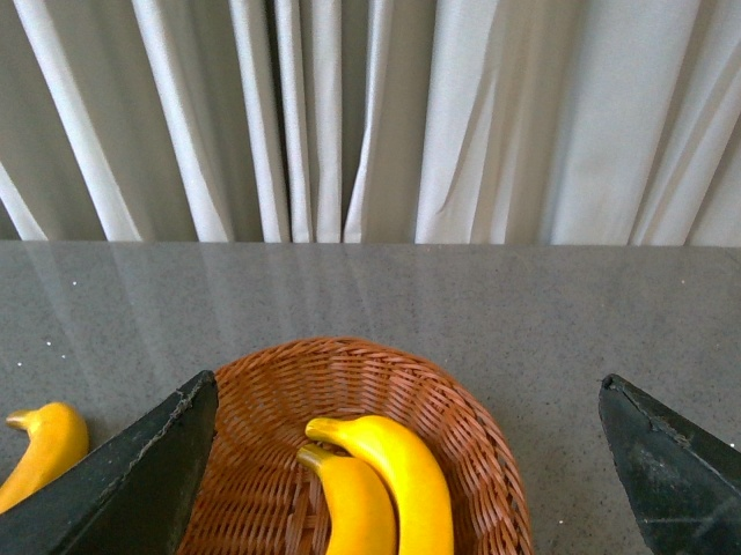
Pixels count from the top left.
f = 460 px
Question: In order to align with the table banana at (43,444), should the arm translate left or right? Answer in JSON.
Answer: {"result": "left"}

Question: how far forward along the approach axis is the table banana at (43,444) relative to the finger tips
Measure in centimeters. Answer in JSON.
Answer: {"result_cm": 15}

